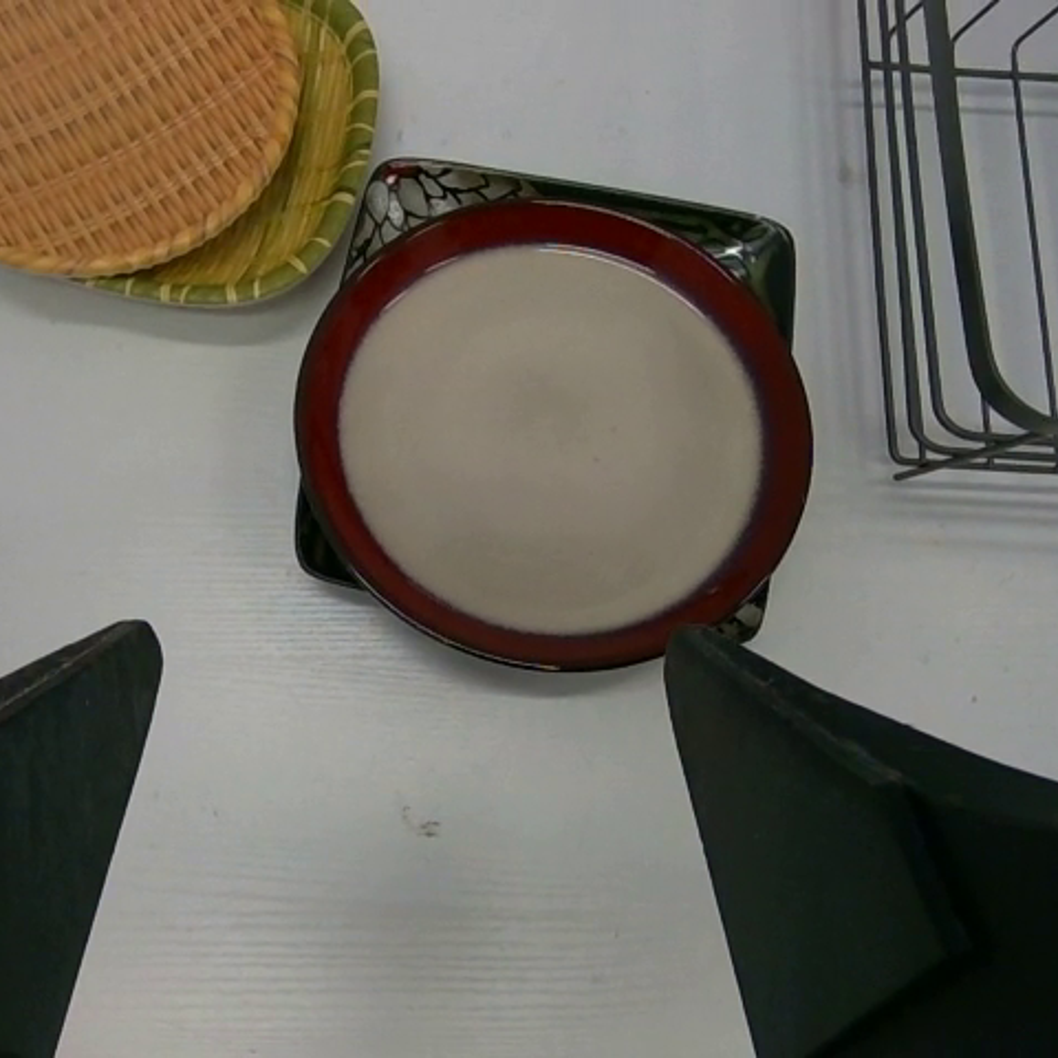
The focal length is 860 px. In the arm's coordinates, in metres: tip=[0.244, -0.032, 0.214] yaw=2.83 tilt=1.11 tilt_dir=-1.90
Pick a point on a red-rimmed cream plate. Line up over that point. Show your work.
Red-rimmed cream plate: pixel (552, 413)
Spot straight below the gripper: (412, 700)
Offset right in the image ≈ 0.056 m
Offset up in the image ≈ 0.114 m
Image right, in the arm's axes = (cos(yaw), sin(yaw)) = (cos(2.83), sin(2.83)) = (-0.952, 0.307)
Image up, in the arm's axes = (-sin(yaw), cos(yaw)) = (-0.307, -0.952)
Move = offset right * image right + offset up * image up = 0.056 * (-0.952, 0.307) + 0.114 * (-0.307, -0.952) = (-0.088, -0.091) m
Goal = tip + move = (0.244, -0.032) + (-0.088, -0.091) = (0.156, -0.123) m
Distance to move = sqrt((-0.088)^2 + (-0.091)^2) = 0.127 m
Already lined up (within 0.02 m)? 0.127 >= 0.02, so no
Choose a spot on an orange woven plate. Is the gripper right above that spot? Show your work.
Orange woven plate: pixel (78, 137)
Spot straight below the gripper: (412, 700)
Offset right in the image ≈ -0.146 m
Offset up in the image ≈ 0.236 m
Image right, in the arm's axes = (cos(yaw), sin(yaw)) = (cos(2.83), sin(2.83)) = (-0.952, 0.307)
Image up, in the arm's axes = (-sin(yaw), cos(yaw)) = (-0.307, -0.952)
Move = offset right * image right + offset up * image up = -0.146 * (-0.952, 0.307) + 0.236 * (-0.307, -0.952) = (0.067, -0.269) m
Goal = tip + move = (0.244, -0.032) + (0.067, -0.269) = (0.311, -0.301) m
Distance to move = sqrt(0.067^2 + (-0.269)^2) = 0.277 m
Lined up (within 0.02 m)? 0.277 >= 0.02, so no
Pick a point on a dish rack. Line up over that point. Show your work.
Dish rack: pixel (1008, 109)
Spot straight below the gripper: (412, 700)
Offset right in the image ≈ 0.284 m
Offset up in the image ≈ 0.280 m
Image right, in the arm's axes = (cos(yaw), sin(yaw)) = (cos(2.83), sin(2.83)) = (-0.952, 0.307)
Image up, in the arm's axes = (-sin(yaw), cos(yaw)) = (-0.307, -0.952)
Move = offset right * image right + offset up * image up = 0.284 * (-0.952, 0.307) + 0.280 * (-0.307, -0.952) = (-0.356, -0.179) m
Goal = tip + move = (0.244, -0.032) + (-0.356, -0.179) = (-0.112, -0.211) m
Distance to move = sqrt((-0.356)^2 + (-0.179)^2) = 0.398 m
Already lined up (within 0.02 m)? 0.398 >= 0.02, so no
